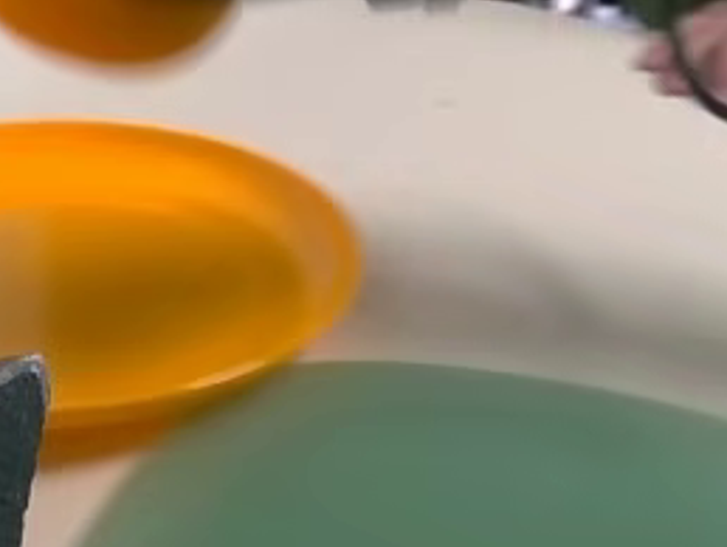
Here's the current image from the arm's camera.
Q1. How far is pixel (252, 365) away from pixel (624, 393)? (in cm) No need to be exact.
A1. Measured in 3D, the distance from pixel (252, 365) to pixel (624, 393) is 11cm.

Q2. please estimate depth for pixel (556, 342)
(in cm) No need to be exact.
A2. The estimated depth of pixel (556, 342) from the camera is 37cm.

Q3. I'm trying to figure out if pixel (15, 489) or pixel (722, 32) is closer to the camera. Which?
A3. When pixel (15, 489) and pixel (722, 32) are compared by distance to the camera, the closer is pixel (15, 489).

